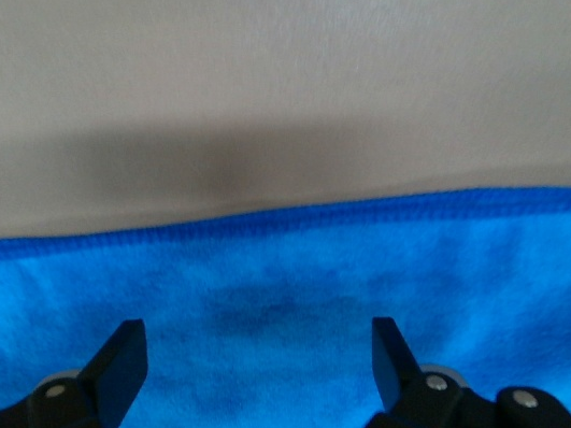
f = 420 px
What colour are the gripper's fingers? The gripper's fingers are black.
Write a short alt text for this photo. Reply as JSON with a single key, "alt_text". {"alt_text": "A gripper's two fingers over a soft piece of fabric with a stitched edge, lying on a plain surface."}
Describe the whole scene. A bright blue, soft-looking cloth with a hemmed edge fills the lower part of the view, and a plain greyish-beige surface with a soft shadow fills the upper part. Two dark gripper fingers with metal screws reach in from the bottom corners, one on each side.
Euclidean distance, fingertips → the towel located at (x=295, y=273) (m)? 0.026
